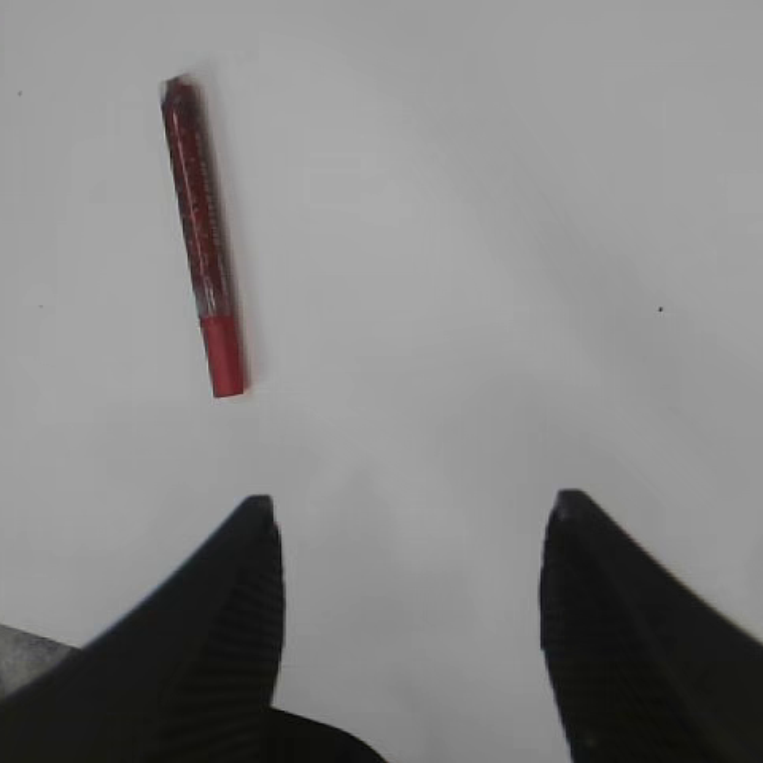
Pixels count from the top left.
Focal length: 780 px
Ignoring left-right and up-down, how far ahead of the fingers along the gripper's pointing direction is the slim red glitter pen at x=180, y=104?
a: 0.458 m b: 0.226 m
b: 0.226 m
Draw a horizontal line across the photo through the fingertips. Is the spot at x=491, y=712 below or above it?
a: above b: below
b: below
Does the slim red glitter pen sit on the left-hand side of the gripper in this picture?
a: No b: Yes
b: Yes
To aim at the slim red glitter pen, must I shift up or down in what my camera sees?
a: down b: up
b: up
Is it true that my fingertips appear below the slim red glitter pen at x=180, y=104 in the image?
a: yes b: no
a: yes
